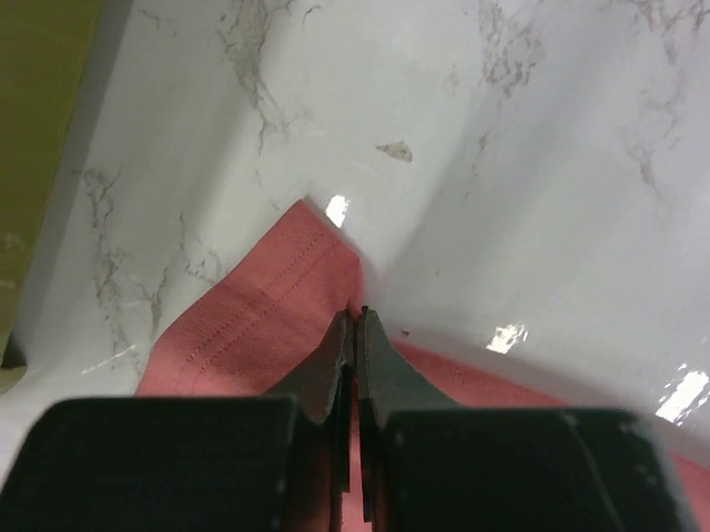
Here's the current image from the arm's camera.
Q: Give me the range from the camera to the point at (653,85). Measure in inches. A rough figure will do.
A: 5 inches
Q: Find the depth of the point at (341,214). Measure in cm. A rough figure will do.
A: 15 centimeters
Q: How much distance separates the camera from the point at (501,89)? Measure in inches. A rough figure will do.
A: 5 inches
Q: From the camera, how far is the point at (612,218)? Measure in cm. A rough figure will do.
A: 14 centimeters
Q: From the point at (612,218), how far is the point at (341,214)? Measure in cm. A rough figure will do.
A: 9 centimeters
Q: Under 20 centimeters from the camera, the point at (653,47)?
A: Yes
